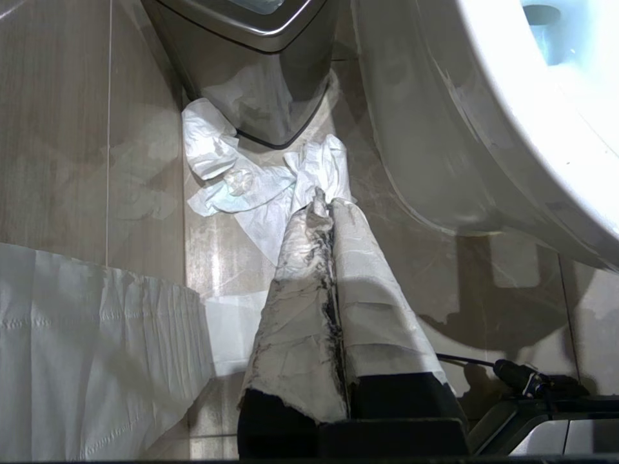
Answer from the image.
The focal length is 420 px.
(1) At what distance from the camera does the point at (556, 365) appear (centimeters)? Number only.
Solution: 64.4
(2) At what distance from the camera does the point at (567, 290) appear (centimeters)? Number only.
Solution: 67.3
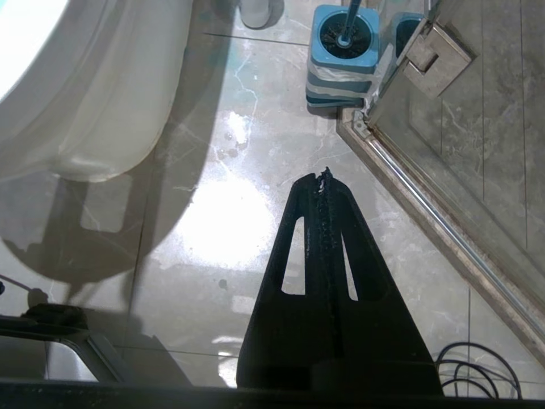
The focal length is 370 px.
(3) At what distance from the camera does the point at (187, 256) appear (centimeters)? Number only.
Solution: 63.7
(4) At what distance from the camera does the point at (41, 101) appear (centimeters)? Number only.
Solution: 22.1
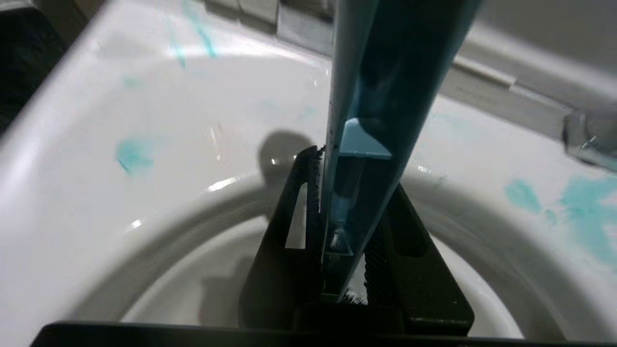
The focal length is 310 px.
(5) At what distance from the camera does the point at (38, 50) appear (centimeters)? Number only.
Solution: 34.3
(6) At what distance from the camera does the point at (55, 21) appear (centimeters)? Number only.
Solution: 31.4
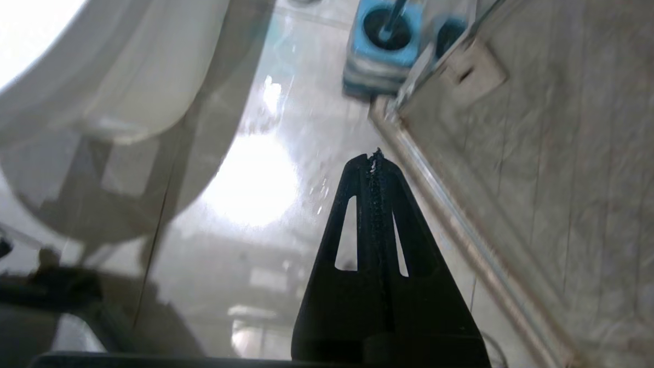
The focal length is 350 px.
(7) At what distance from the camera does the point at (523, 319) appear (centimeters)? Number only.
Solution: 60.4
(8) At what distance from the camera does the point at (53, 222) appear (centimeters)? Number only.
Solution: 59.7
